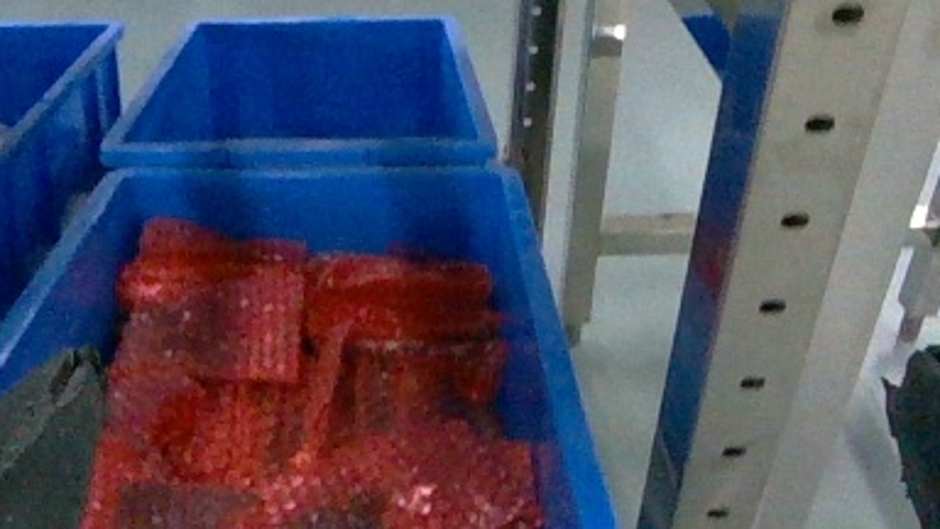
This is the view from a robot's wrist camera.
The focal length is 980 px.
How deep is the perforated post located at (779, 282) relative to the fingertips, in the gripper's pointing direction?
28.2 cm

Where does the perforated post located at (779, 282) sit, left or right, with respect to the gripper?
right

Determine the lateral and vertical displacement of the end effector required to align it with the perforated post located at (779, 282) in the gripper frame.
15.9 cm to the right, 20.6 cm down

